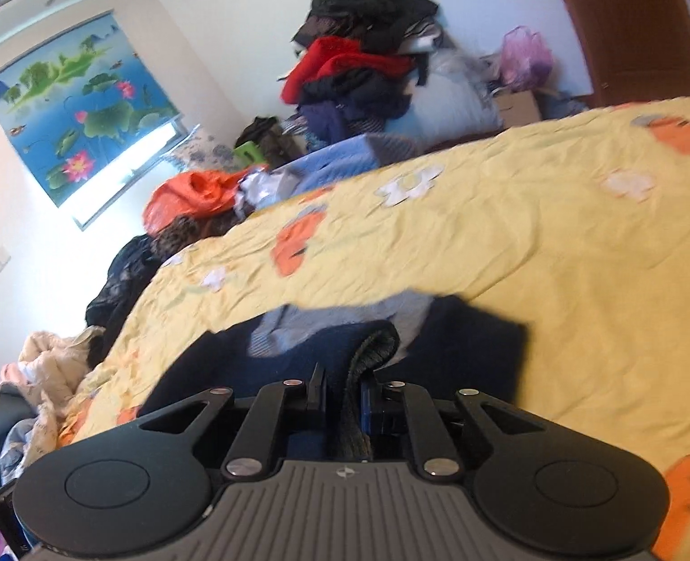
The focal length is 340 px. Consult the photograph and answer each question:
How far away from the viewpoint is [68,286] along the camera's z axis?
61.47 inches

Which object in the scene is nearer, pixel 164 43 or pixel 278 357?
pixel 278 357

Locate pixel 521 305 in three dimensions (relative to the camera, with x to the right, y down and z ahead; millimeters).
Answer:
(130, 18, 223)

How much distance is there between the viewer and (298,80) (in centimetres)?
147.4

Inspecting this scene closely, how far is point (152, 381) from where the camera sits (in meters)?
0.43

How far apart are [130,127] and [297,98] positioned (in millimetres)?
1336

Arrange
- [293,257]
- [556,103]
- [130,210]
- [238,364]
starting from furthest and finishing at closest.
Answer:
[130,210]
[556,103]
[293,257]
[238,364]

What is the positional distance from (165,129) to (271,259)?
91.31 inches

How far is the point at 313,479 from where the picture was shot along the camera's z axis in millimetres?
52

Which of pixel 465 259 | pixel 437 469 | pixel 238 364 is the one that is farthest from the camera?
pixel 238 364

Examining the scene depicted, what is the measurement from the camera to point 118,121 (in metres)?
1.79

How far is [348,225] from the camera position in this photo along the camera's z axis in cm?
44.3

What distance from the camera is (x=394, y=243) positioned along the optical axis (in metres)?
0.37

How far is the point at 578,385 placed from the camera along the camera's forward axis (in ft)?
0.51

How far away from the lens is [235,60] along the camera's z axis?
7.170 ft

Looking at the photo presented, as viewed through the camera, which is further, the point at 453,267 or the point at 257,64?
the point at 257,64

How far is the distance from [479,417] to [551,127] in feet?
1.54

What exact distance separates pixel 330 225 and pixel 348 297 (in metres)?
0.16

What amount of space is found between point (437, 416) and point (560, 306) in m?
0.18

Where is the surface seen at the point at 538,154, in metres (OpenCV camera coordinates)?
(0.238, -0.157, 0.342)

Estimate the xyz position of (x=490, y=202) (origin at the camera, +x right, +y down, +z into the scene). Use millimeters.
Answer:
(152, -83, 323)

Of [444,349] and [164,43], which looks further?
[164,43]

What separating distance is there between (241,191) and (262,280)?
1.608ft
